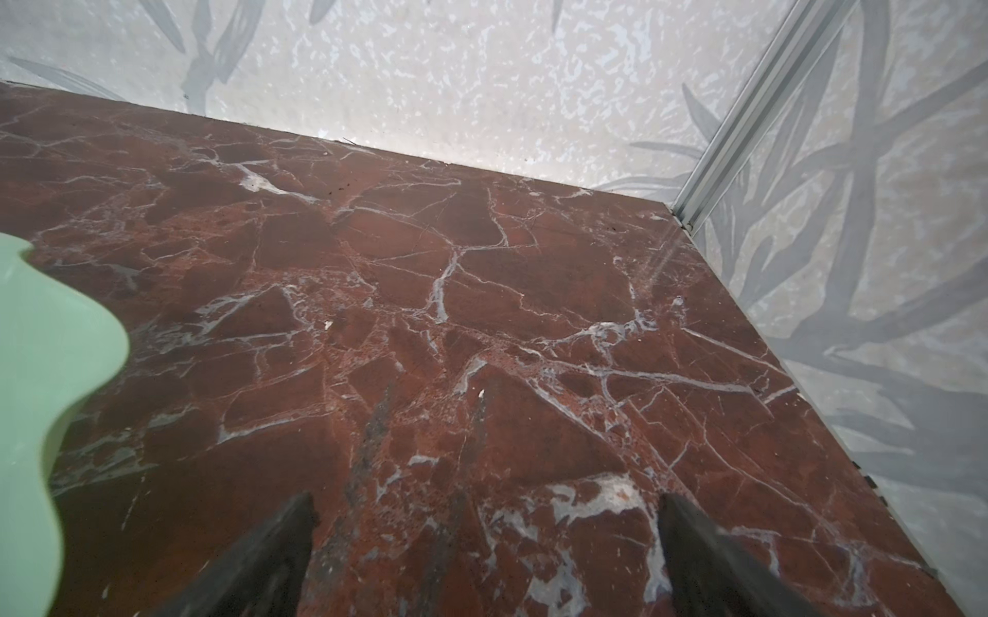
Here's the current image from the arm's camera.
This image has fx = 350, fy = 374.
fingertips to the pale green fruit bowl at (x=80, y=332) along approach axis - 4 centimetres.
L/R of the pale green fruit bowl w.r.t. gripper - Left.
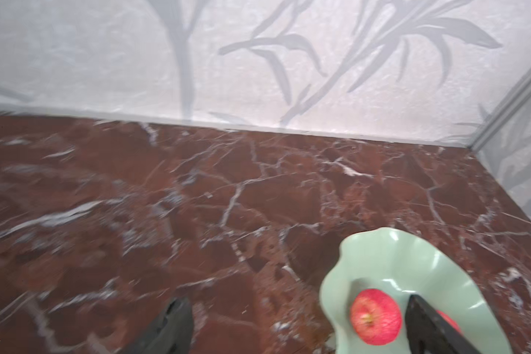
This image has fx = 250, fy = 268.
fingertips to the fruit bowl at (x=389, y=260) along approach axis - 20 centimetres.
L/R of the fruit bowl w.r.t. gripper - Right.
